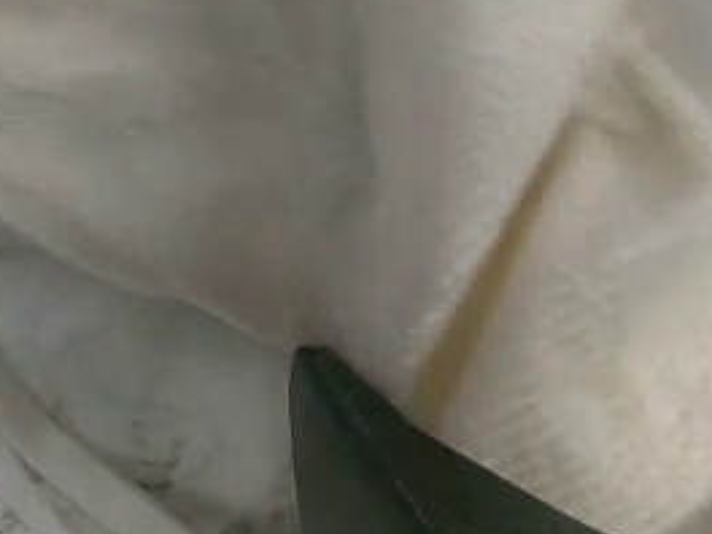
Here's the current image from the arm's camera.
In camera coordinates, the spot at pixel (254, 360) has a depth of 264 mm.
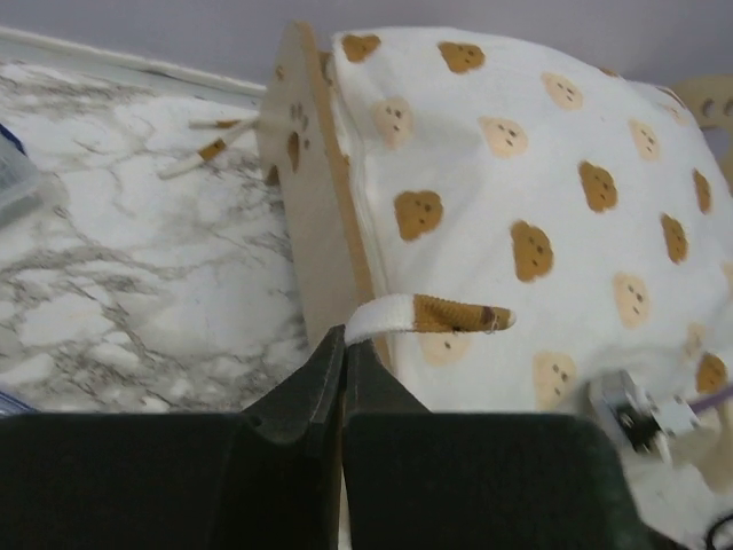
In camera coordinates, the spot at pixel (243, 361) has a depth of 376 mm.
